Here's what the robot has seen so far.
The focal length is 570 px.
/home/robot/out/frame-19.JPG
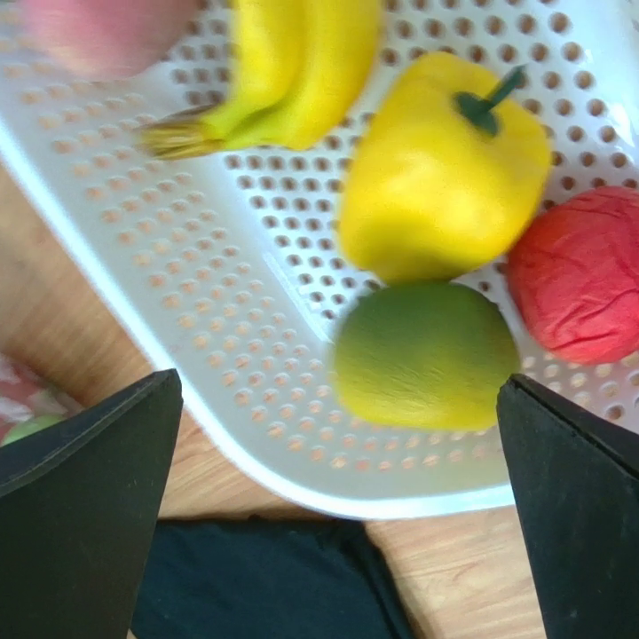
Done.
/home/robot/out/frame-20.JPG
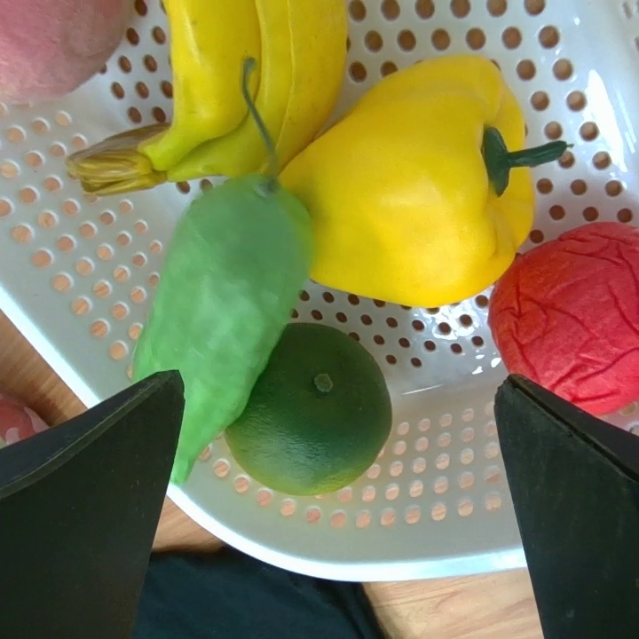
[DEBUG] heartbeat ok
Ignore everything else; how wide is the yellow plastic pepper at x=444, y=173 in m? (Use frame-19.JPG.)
Looks like 0.067 m.
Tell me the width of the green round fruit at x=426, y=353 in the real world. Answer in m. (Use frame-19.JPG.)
Maybe 0.074 m.
